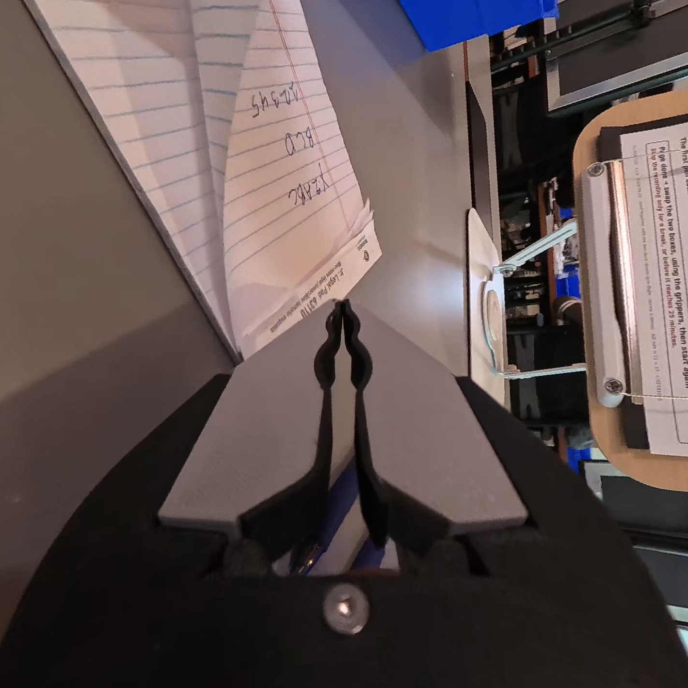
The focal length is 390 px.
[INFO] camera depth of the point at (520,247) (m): 2.700
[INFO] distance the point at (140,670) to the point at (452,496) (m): 0.049
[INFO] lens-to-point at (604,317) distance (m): 0.319
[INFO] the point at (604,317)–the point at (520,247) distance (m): 2.666
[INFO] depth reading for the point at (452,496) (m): 0.068
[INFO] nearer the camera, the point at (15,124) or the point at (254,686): point at (254,686)
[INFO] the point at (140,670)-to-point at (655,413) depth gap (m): 0.263
